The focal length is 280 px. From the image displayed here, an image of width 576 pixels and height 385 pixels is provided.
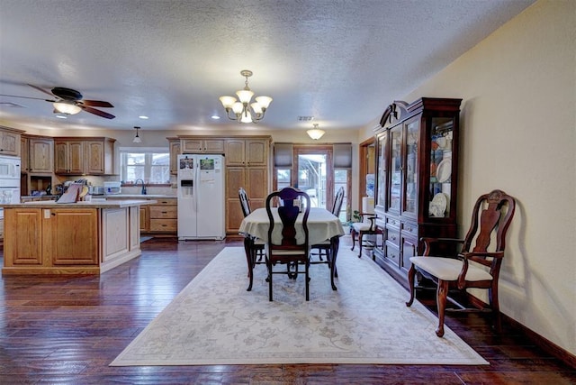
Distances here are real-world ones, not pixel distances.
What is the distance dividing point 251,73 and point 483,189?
267cm

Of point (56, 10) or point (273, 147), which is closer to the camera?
point (56, 10)

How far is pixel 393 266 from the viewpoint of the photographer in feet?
11.3

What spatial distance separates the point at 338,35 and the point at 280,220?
1.81 metres

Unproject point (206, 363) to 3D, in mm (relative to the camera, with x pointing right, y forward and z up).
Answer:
(-521, 1776, -1095)

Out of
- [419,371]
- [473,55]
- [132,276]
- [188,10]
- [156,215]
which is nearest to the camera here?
[419,371]

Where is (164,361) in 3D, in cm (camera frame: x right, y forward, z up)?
(-80, 180, -109)

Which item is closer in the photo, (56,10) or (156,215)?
(56,10)

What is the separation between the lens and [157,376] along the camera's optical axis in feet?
5.46

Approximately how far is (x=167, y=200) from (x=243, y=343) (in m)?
4.90

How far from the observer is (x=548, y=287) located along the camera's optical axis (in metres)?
1.92

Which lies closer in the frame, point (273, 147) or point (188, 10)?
point (188, 10)

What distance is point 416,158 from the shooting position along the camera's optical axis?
2.95m

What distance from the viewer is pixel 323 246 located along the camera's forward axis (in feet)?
10.5

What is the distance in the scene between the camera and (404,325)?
225cm

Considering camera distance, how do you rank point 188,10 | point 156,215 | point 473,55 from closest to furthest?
1. point 188,10
2. point 473,55
3. point 156,215

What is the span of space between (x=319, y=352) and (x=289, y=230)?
46.8 inches

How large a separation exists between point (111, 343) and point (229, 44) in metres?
2.62

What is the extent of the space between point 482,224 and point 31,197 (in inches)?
305

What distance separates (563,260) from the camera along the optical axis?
182cm

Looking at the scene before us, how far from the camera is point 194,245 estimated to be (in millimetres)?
5359

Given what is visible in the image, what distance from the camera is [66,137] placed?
20.5 feet

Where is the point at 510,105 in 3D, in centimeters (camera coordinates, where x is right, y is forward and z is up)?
(181, 225, 71)
